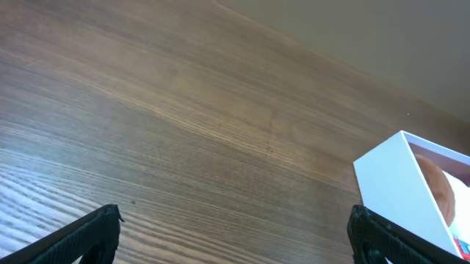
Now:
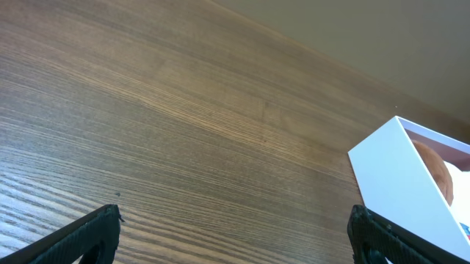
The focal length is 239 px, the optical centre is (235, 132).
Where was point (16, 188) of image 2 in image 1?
[45, 196]
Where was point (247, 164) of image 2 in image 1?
[252, 174]
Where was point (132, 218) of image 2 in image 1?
[145, 225]
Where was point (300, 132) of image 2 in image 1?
[306, 142]
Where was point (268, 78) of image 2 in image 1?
[277, 87]
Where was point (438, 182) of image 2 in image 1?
[439, 200]
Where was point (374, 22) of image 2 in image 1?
[388, 28]
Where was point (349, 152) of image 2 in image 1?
[354, 162]
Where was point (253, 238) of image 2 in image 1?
[255, 246]
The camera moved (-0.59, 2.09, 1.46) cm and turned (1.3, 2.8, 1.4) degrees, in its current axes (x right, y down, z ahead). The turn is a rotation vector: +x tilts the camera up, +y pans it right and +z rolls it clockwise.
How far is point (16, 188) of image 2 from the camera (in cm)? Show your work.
Match in image 1: (45, 196)
Lens distortion: small
With the camera's turn undone = (45, 196) rotated by (-1.3, -2.8, -1.4) degrees = (26, 210)
Shift in y = 210 - 188 = 22 px
Pixels from centre = 210 - 132 = 78 px
Depth = (focal length * move down - pixels from centre * move ahead) / shift = (239 * 2.09 - 78 * 1.46) / 22 = (499.51 - 113.88) / 22 = 385.63 / 22 = 17.5 cm
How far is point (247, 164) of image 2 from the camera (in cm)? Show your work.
Match in image 1: (252, 174)
Lens distortion: small
With the camera's turn undone = (252, 174) rotated by (-1.3, -2.8, -1.4) degrees = (241, 179)
Shift in y = 179 - 164 = 15 px
Pixels from centre = 179 - 132 = 47 px
Depth = (focal length * move down - pixels from centre * move ahead) / shift = (239 * 2.09 - 47 * 1.46) / 15 = (499.51 - 68.62) / 15 = 430.89 / 15 = 28.7 cm
